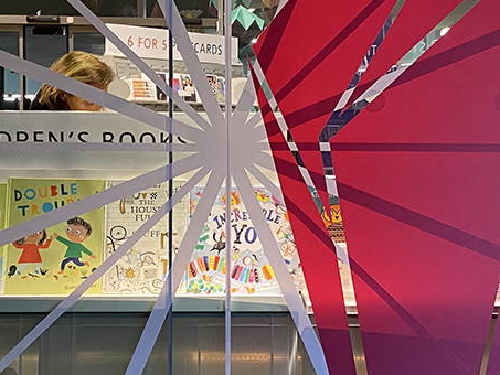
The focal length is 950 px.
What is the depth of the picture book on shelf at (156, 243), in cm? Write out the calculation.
Endpoints: (156, 185), (155, 295)
True size ≈ 23.6 cm
Size in the image = √((156 - 155)² + (295 - 185)²) = 110 px
Depth = focal length × true size / size in the image = 950 × 23.6 / 110 = 203.8 cm
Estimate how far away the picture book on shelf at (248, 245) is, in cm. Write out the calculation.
Endpoints: (179, 291), (307, 292)
True size ≈ 27.5 cm
Size in the image = √((307 - 179)² + (292 - 291)²) = 128 px
Depth = focal length × true size / size in the image = 950 × 27.5 / 128 = 204.1 cm
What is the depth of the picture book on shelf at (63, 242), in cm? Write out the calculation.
Endpoints: (54, 179), (54, 295)
True size ≈ 25.1 cm
Size in the image = 295 - 179 = 116 px
Depth = focal length × true size / size in the image = 950 × 25.1 / 116 = 205.6 cm
